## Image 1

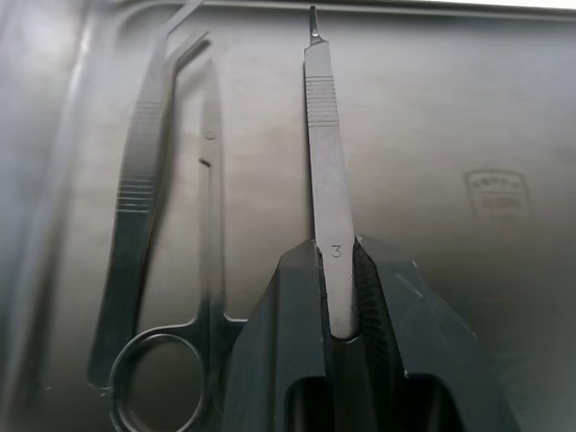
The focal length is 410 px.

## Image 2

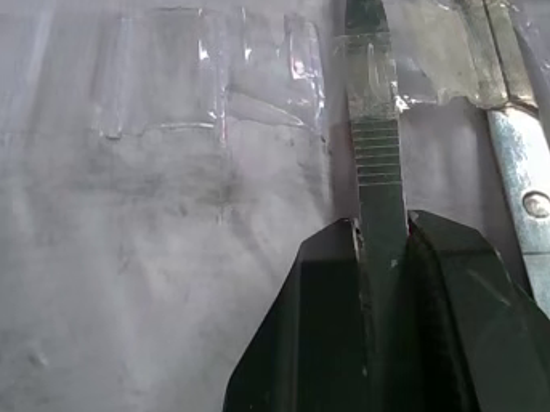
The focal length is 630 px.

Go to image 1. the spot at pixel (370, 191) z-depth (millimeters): 123
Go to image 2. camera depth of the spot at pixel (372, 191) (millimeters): 100
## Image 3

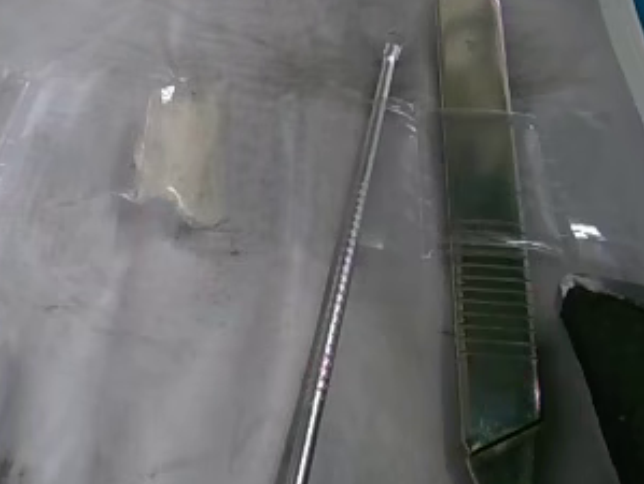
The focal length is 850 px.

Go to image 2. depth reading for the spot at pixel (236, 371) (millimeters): 70
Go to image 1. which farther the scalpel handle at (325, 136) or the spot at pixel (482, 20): spot at pixel (482, 20)
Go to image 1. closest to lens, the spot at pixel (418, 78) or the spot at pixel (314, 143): spot at pixel (314, 143)
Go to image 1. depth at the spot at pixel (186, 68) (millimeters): 136
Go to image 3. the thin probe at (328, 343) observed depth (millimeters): 103
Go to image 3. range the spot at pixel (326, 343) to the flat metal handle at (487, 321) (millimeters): 20
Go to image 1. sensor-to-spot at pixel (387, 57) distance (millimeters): 147
